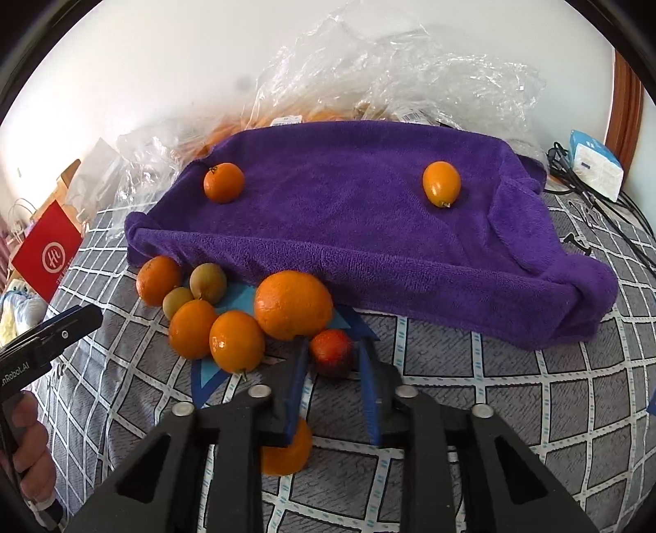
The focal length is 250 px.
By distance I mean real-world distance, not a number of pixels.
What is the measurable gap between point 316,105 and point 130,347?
0.364 m

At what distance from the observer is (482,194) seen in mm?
184

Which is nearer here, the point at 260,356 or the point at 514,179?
the point at 260,356

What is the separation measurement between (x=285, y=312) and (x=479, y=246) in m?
0.132

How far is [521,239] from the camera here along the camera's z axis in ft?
0.455

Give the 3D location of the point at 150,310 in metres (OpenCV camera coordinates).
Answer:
(-0.145, 0.025, 0.162)

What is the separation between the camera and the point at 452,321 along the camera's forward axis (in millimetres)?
122

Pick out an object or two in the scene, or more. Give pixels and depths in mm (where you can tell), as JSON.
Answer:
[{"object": "small red fruit", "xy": [332, 351], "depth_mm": 107}, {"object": "tangerine", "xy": [224, 183], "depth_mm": 209}, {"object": "white-blue box", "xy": [595, 164]}, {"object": "purple towel", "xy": [369, 213], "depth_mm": 185}, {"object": "small oval orange fruit", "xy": [442, 183], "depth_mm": 167}]

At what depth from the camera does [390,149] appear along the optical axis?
0.244m

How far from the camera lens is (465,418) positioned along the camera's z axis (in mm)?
64

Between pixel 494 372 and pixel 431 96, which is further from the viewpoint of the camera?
pixel 431 96

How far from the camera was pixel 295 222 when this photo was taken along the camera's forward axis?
19.1cm

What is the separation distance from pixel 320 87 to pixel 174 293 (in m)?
0.340

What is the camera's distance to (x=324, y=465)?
0.303 feet

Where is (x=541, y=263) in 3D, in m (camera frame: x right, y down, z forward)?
(0.124, -0.010, 0.112)

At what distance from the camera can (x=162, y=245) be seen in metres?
0.166

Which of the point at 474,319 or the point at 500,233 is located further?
the point at 500,233

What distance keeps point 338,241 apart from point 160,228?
0.538 feet
